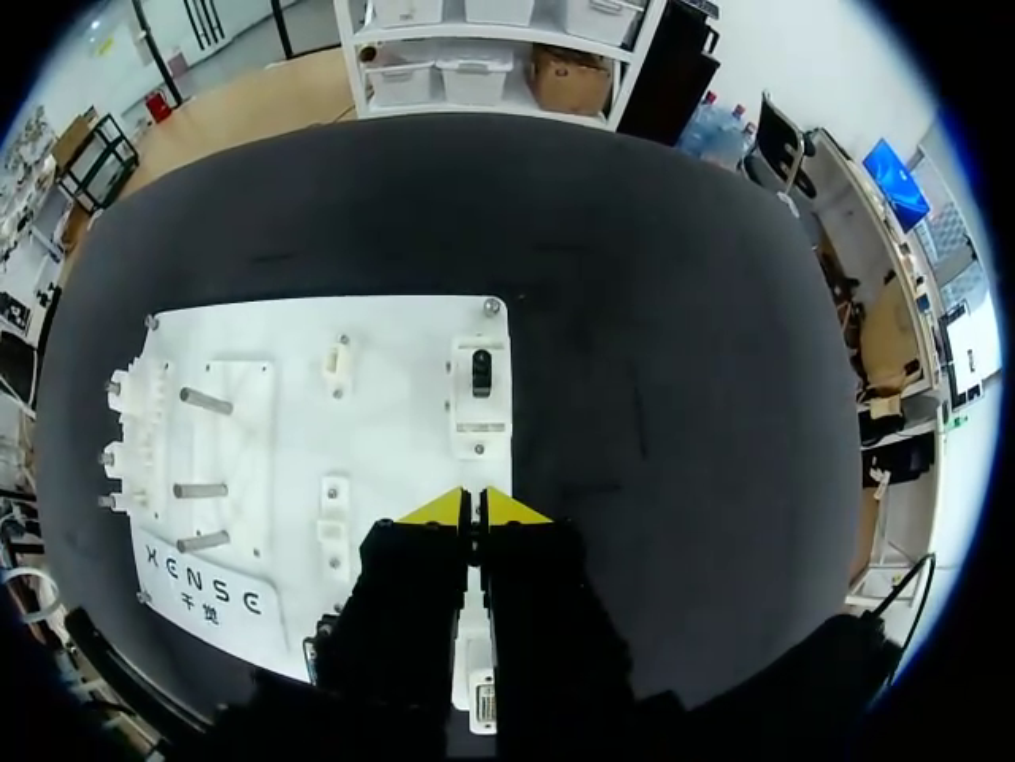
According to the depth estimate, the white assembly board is 15.8 centimeters from the camera.
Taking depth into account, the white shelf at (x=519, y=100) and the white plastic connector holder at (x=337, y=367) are 142.7 centimeters apart.
